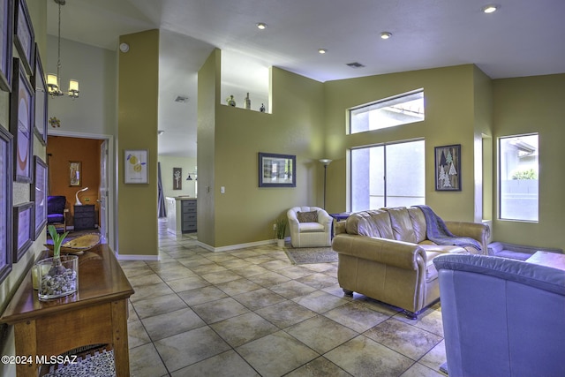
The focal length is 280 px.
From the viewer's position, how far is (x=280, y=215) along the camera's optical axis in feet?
20.7

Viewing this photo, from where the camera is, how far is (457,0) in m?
3.15

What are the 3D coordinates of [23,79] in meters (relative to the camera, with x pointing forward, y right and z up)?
(1.45, -1.33, 0.56)

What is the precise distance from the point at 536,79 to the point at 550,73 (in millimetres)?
195

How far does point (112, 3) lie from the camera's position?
3.98 meters

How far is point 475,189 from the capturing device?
4781mm

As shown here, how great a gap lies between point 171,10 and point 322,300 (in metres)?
4.37

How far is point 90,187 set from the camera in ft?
27.6

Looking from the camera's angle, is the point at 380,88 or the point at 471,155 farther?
the point at 380,88

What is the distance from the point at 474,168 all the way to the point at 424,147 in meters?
0.94

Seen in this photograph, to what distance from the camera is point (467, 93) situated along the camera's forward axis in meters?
4.84

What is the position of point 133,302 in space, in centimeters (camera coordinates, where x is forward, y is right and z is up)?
(304, -160, -122)

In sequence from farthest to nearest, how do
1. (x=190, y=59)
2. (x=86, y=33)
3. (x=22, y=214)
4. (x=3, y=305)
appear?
(x=190, y=59) > (x=86, y=33) > (x=22, y=214) > (x=3, y=305)

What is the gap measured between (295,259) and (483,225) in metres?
2.79

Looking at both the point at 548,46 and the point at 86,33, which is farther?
the point at 86,33

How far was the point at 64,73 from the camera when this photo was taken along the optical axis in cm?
490

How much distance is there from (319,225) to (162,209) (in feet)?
27.5

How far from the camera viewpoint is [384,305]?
294cm

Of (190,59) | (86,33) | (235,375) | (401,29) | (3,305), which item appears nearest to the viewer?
(3,305)

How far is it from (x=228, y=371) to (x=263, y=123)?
489cm

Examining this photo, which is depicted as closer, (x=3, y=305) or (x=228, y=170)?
(x=3, y=305)

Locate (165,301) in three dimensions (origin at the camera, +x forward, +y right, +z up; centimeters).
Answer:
(307, -127, -122)

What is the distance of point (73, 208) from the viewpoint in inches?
312
